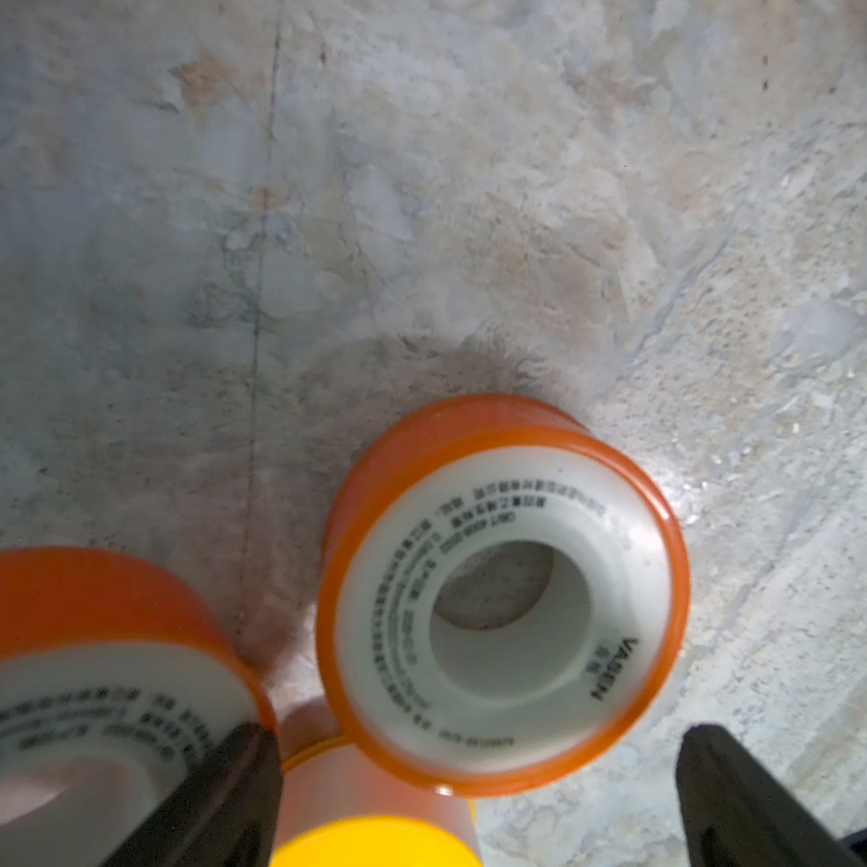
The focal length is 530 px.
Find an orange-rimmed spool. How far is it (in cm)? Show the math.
Location: (481, 714)
Edges: (323, 579), (685, 615)
Span in pixels = √((685 − 323)² + (615 − 579)²) = 364 px
True span ≈ 6.9 cm
Depth = focal length × true span / span in pixels = 530 × 6.9 / 364 = 10.0 cm
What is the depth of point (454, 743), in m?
0.104
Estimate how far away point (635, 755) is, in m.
0.148
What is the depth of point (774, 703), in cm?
15.1
